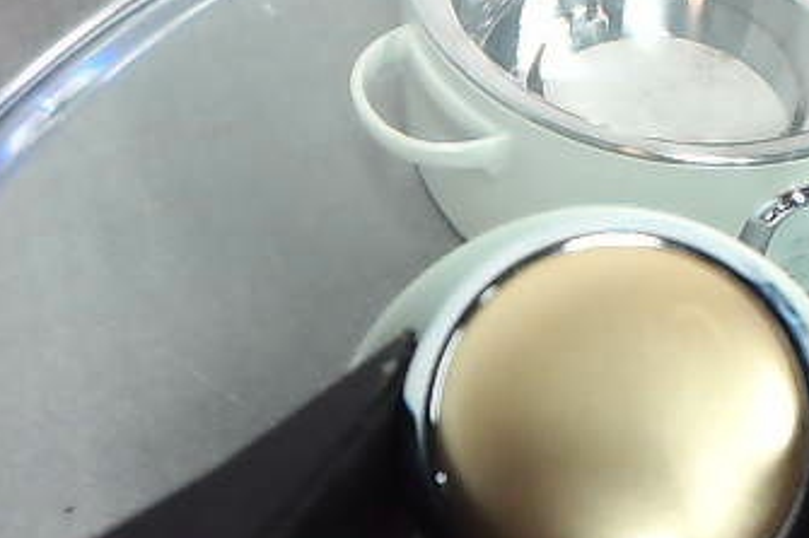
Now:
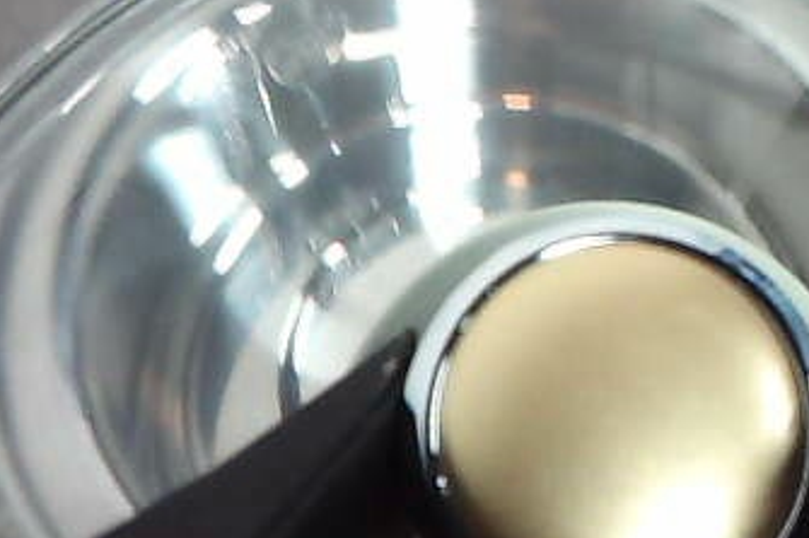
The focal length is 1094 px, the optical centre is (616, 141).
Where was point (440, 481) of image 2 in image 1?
moved
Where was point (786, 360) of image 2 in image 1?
moved
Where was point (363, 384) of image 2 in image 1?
on the gripper
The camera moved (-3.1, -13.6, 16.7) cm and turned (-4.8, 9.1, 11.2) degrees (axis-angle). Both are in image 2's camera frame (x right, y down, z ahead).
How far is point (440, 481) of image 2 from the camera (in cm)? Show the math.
Match in image 1: it moved, so can't triangulate
Depth by eye ≈ 10.4 cm
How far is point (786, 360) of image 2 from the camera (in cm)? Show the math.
Match in image 1: it moved, so can't triangulate
Depth by eye ≈ 11.0 cm
